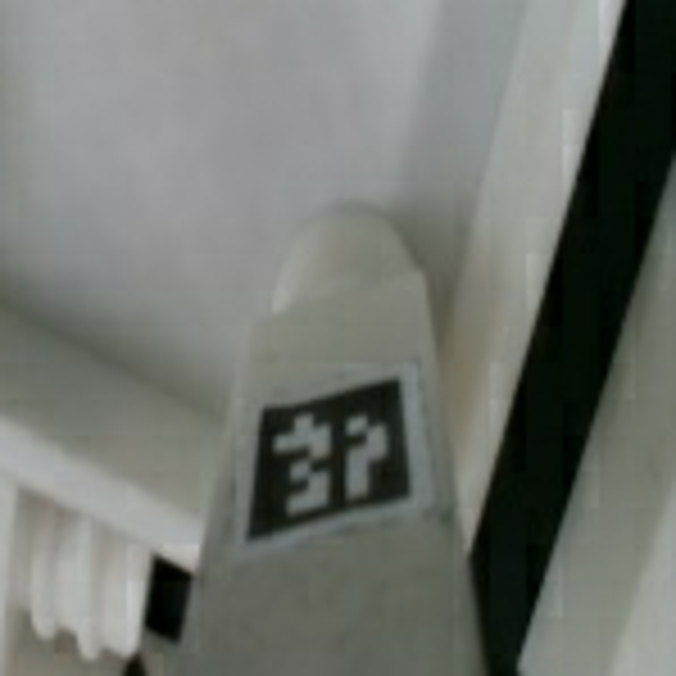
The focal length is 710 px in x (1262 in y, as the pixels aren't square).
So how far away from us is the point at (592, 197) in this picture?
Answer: I'd say 15.3 cm.
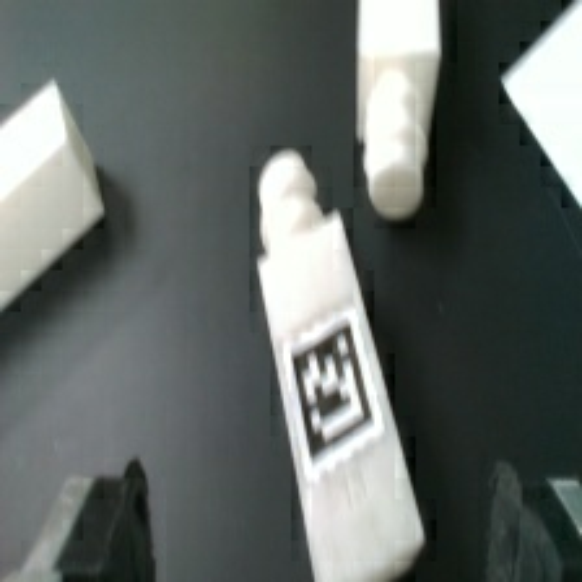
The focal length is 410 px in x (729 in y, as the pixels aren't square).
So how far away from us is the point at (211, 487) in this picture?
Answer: I'd say 15.2 cm.
